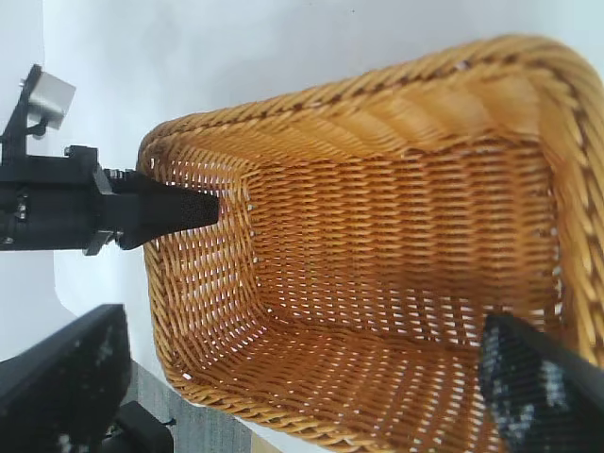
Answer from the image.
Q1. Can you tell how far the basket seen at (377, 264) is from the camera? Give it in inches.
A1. 13.4

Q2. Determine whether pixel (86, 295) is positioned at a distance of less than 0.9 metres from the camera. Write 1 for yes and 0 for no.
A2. 1

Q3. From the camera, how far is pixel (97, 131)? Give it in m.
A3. 0.584

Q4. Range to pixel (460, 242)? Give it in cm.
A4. 30.1

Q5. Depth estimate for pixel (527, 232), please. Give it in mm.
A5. 277

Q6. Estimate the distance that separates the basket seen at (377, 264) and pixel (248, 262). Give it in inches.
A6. 4.5

